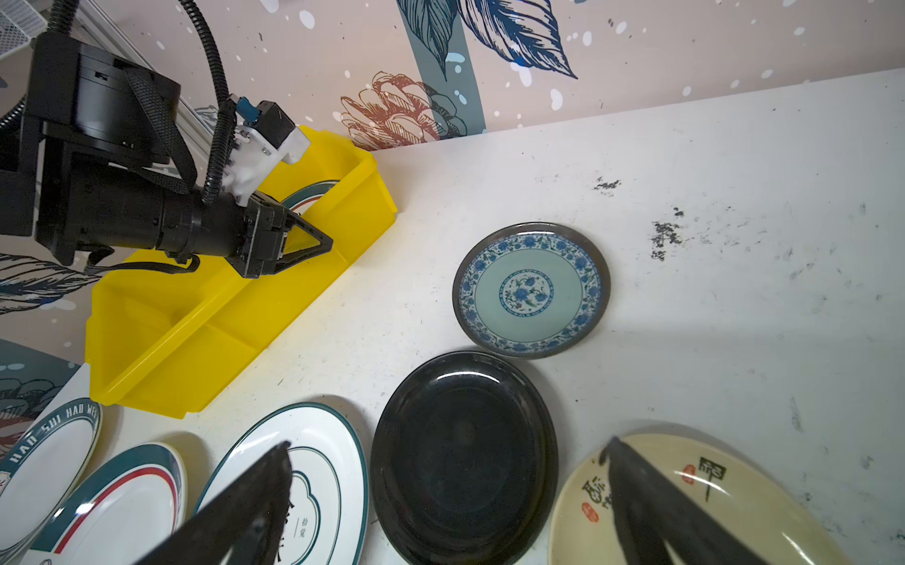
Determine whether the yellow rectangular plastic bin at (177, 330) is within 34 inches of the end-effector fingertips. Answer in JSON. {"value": true}
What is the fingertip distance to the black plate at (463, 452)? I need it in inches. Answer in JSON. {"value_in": 7.2}
